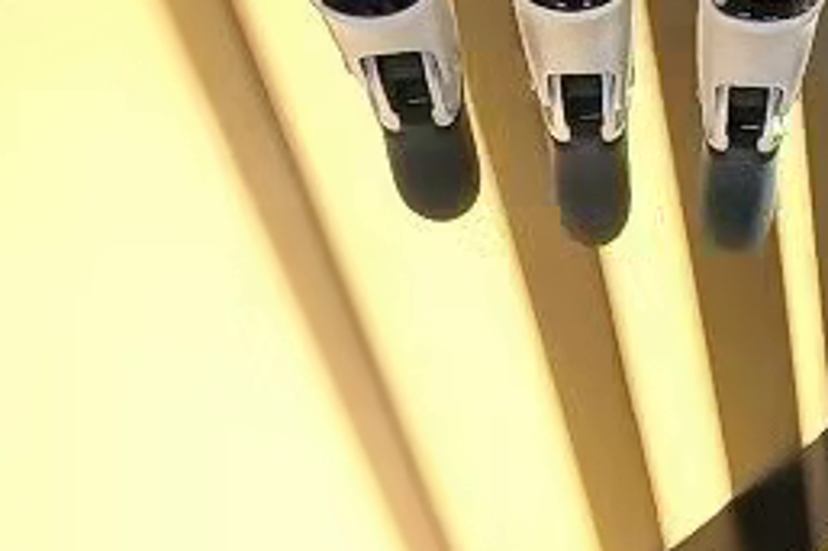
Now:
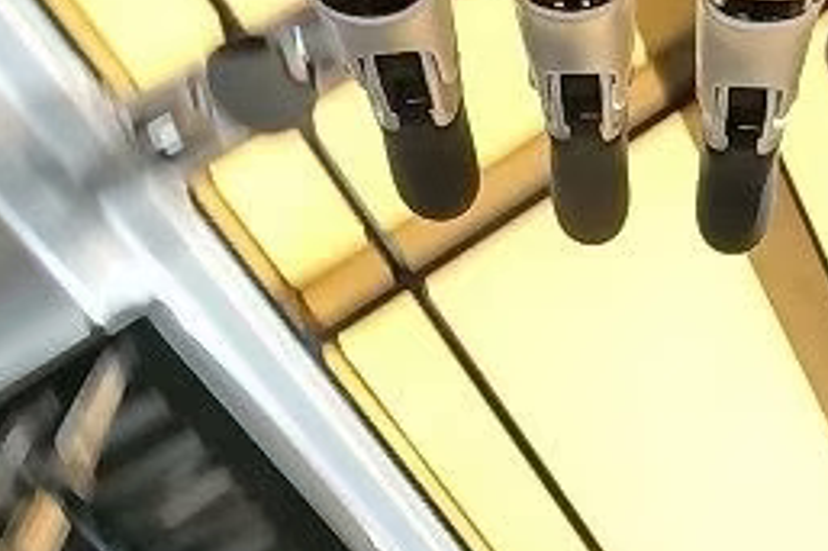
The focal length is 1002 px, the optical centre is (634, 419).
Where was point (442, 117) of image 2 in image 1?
on the gripper
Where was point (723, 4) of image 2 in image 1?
on the gripper
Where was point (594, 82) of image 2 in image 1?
on the gripper
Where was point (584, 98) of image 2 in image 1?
on the gripper
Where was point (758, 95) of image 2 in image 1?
on the gripper
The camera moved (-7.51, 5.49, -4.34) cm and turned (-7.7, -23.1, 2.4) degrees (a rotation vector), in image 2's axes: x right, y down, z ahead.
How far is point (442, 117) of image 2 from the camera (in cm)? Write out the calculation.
Match in image 1: it moves with the camera, so can't triangulate
Depth: about 15.6 cm
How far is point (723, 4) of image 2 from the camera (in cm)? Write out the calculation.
Match in image 1: it moves with the camera, so can't triangulate
Depth: about 14.1 cm
